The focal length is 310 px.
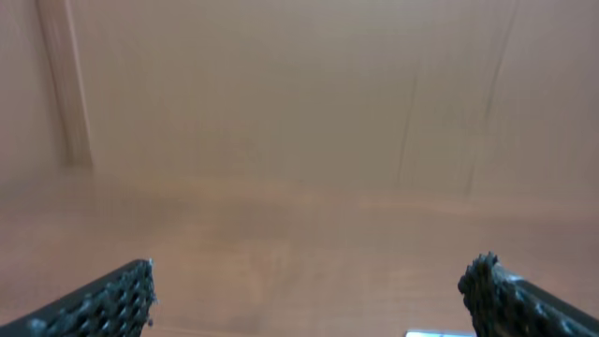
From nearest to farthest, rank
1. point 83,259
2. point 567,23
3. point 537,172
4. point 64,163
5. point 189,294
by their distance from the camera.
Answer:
point 189,294, point 83,259, point 567,23, point 537,172, point 64,163

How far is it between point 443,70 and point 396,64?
3.42 inches

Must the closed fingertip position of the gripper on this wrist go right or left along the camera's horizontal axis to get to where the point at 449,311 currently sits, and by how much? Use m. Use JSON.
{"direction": "right", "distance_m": 0.035}

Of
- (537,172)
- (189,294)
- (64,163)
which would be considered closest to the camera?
(189,294)

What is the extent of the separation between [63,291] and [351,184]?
0.495m

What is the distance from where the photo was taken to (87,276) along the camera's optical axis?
394 mm

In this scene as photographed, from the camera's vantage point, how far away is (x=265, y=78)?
1.921 ft

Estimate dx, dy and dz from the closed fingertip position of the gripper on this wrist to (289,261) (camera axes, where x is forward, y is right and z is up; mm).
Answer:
(347, -15, -101)

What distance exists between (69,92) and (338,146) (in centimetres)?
56.6

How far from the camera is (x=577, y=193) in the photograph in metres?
0.613

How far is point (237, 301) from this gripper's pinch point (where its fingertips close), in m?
0.308

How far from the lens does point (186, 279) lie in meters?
0.397

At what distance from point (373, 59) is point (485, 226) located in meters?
0.373

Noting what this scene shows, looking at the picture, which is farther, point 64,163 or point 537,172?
point 64,163

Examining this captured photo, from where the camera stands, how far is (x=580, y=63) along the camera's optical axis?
536 mm

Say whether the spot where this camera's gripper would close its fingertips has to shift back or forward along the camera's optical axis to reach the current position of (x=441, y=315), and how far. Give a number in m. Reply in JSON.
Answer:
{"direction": "back", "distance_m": 0.020}

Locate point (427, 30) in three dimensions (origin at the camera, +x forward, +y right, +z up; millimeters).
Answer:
(538, 226, 247)

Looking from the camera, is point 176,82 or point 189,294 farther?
point 176,82

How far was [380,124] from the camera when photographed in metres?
0.596

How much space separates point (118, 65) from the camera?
23.71 inches

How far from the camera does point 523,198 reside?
624 mm

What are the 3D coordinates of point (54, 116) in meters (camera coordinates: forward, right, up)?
(0.639, -0.521, 0.112)

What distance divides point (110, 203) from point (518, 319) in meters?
0.669

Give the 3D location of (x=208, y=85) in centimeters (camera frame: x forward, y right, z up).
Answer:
(59.9, -18.2, 16.5)

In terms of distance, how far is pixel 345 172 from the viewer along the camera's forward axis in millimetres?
632
